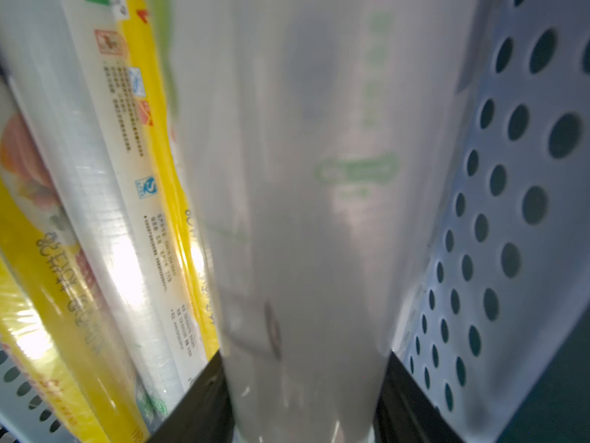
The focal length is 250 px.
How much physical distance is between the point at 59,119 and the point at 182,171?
0.146ft

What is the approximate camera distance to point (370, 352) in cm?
7.0

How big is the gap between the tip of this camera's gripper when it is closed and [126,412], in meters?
0.138

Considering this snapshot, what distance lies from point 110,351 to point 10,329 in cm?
4.5

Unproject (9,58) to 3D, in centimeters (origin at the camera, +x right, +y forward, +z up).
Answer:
(-9.6, 8.2, 5.1)

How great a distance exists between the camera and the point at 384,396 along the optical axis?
0.077 meters

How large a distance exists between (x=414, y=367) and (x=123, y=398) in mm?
167

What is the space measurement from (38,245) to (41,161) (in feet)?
0.100

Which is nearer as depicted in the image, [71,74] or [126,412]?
[71,74]

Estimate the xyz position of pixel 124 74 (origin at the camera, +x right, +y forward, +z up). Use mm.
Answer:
(-62, 89, 50)

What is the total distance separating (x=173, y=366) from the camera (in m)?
0.164

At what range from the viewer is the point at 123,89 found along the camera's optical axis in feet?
0.299

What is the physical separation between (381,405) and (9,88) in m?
0.159

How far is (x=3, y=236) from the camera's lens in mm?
89

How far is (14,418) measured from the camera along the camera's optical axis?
160 millimetres

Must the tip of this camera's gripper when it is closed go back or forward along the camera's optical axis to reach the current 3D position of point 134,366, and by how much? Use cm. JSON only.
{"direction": "forward", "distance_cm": 6.0}

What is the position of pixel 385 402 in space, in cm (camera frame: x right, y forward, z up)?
(2.7, 7.5, -5.0)

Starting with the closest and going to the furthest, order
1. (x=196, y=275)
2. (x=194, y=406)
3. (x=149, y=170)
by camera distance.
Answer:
(x=194, y=406), (x=149, y=170), (x=196, y=275)

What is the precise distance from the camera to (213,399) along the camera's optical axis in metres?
0.070

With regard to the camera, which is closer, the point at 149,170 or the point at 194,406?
the point at 194,406

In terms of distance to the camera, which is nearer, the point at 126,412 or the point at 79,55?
the point at 79,55

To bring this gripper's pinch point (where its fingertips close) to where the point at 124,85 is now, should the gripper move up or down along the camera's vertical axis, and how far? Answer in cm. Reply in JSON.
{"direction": "up", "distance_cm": 9.7}

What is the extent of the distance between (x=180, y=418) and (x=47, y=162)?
10.2cm

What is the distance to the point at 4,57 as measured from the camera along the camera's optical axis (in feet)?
0.270

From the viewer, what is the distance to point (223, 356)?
8.0cm

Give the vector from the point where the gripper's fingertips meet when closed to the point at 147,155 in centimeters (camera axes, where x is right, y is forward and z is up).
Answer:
(-6.7, 0.9, 7.6)

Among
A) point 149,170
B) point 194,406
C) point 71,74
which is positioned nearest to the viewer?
point 194,406
